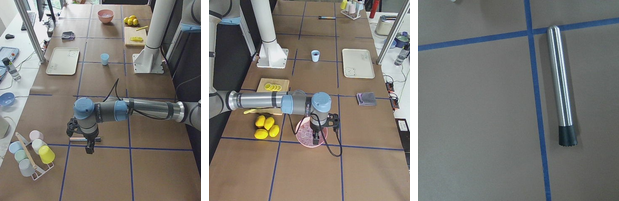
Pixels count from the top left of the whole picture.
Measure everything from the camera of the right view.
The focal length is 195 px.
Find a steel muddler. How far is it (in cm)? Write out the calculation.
Pixel: (561, 87)
Endpoints: (550, 26), (568, 146)
Size in pixels = √((568 − 550)² + (146 − 26)²) = 121 px
Actual size ≈ 21.2 cm
Distance = focal length × actual size ÷ size in pixels = 195 × 21.2 ÷ 121 = 34.2 cm
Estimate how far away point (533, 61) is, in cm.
35.2
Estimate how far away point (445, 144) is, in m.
0.377
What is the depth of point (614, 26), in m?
0.339
